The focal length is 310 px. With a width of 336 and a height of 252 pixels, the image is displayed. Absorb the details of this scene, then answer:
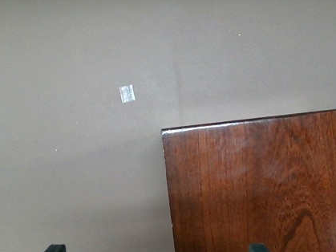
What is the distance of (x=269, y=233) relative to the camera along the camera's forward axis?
35.8cm

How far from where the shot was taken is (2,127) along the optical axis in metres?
0.568

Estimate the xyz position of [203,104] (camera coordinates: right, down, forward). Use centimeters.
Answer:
(6.4, -3.9, 57.2)

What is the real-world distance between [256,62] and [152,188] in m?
0.298

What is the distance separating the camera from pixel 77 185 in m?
0.565

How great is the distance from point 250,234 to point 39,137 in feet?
1.341

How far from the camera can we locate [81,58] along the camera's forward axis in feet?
1.884

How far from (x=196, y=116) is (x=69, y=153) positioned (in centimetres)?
24.3

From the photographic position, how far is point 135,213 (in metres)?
0.563

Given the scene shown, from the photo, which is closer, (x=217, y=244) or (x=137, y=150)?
(x=217, y=244)

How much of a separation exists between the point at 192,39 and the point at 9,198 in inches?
17.66

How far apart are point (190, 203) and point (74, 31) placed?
0.395 meters

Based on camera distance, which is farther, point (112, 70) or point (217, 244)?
point (112, 70)

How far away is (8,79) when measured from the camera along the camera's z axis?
22.51 inches

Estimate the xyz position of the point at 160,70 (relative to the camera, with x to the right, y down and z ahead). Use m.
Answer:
(-0.013, -0.099, 0.575)

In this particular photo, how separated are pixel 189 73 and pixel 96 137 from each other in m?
0.208

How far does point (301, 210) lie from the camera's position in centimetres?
36.0

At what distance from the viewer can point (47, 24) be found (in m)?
0.576

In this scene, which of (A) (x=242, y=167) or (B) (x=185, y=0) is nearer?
(A) (x=242, y=167)

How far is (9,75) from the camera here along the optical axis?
572mm

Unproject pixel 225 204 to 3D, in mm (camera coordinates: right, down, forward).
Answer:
(66, 92, 359)
